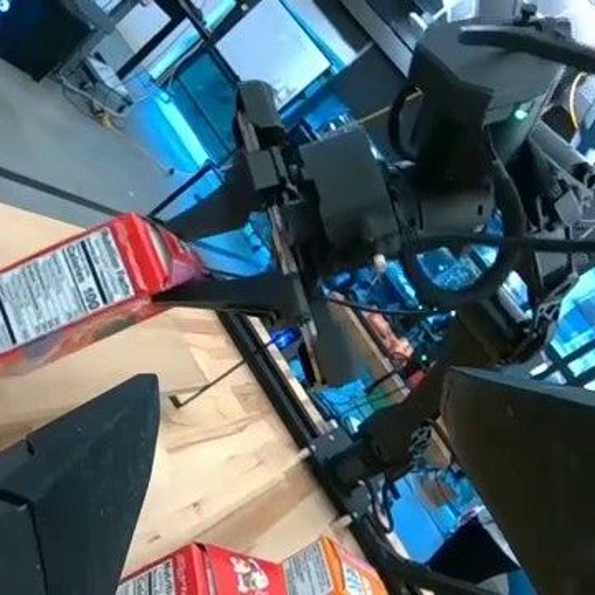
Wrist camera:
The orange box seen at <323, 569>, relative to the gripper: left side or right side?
right
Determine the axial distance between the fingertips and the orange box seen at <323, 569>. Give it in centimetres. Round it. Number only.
18
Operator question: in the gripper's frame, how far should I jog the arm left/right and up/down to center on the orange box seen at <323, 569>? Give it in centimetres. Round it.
right: 4; down: 23
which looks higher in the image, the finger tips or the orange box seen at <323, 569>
the finger tips
